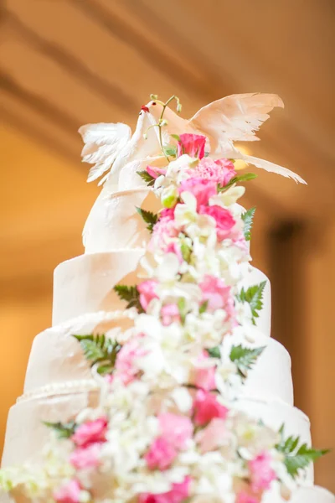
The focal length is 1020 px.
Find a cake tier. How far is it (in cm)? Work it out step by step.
Pixel: (74, 366)
Opposite edges: (32, 349), (288, 366)
Size in the image = sqrt((288 - 32)**2 + (366 - 349)**2) = 257 px
Actual size ~ 35.5 cm
Distance from the camera = focal length * actual size / size in the image = 1020 * 35.5 / 257 = 140.9 cm
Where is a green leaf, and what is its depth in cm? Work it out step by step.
Pixel: (297, 453)
Opposite edges: (279, 443), (312, 462)
Size in the image = sqrt((312 - 279)**2 + (462 - 443)**2) = 38 px
Actual size ~ 4.5 cm
Distance from the camera = focal length * actual size / size in the image = 1020 * 4.5 / 38 = 120.8 cm
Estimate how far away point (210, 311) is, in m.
1.200
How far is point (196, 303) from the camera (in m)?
1.191
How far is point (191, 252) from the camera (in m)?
1.232
